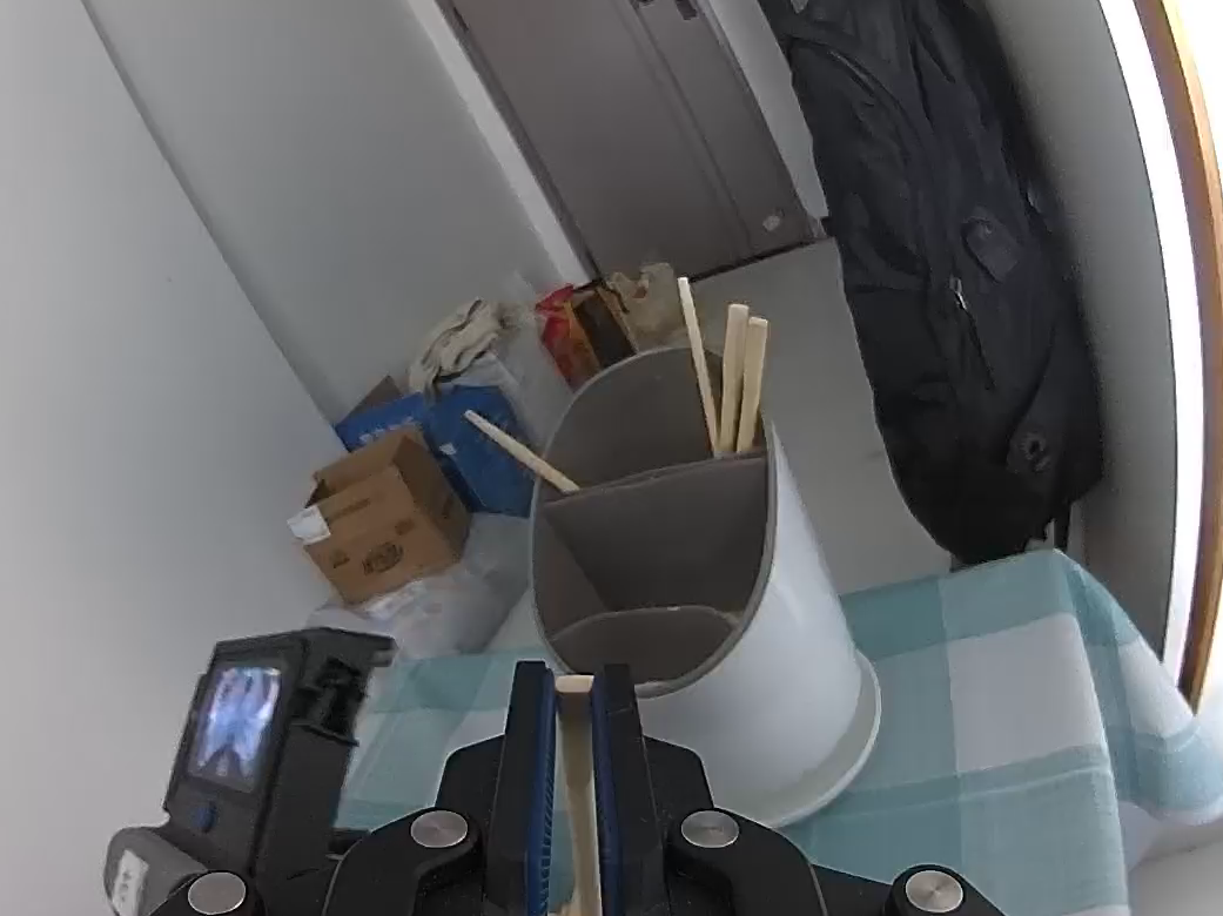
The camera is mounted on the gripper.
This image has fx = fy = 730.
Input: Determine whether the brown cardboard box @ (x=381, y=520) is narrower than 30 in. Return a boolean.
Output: True
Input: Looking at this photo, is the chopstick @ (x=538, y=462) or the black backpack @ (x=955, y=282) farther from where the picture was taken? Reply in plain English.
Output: The black backpack is the more distant one.
